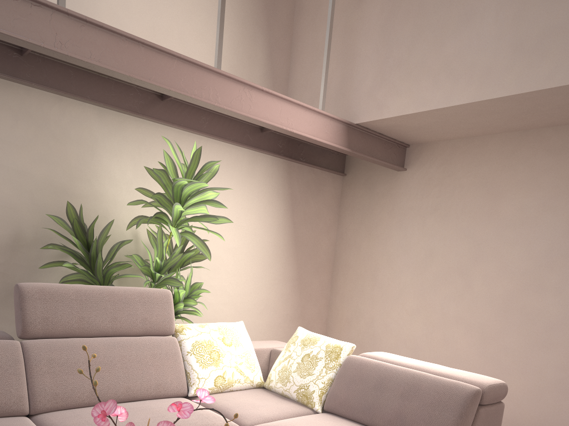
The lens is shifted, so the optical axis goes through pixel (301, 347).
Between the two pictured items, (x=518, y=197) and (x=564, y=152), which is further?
(x=518, y=197)

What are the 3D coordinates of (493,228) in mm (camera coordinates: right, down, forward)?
(1413, -880, 3714)

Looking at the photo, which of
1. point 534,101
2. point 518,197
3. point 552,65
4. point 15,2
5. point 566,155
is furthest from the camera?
point 518,197

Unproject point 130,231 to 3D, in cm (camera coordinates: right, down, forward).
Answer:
(-119, -81, 351)

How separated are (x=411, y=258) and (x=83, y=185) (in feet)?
8.39

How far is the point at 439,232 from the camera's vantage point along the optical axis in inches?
159

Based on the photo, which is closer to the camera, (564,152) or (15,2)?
(15,2)

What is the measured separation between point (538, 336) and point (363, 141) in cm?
196

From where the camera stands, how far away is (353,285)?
4.74m

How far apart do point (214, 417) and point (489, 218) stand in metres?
2.58

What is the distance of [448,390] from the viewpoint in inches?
90.5

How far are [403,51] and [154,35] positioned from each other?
5.61 ft

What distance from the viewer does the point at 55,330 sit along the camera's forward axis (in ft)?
7.85

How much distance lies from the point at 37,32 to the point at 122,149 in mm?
1050

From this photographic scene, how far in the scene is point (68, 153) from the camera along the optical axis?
10.3ft

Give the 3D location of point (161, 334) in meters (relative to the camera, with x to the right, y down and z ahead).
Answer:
(-0.77, -0.07, 2.78)

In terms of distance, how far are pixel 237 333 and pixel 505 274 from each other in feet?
6.62

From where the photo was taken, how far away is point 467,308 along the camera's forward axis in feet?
12.8

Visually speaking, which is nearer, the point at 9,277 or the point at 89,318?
the point at 89,318

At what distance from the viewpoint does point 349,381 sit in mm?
2666

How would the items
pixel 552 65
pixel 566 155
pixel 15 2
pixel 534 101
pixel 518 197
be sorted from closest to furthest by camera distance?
pixel 15 2
pixel 552 65
pixel 534 101
pixel 566 155
pixel 518 197

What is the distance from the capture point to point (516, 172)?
3576 millimetres

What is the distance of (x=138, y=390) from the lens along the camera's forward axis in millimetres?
2549
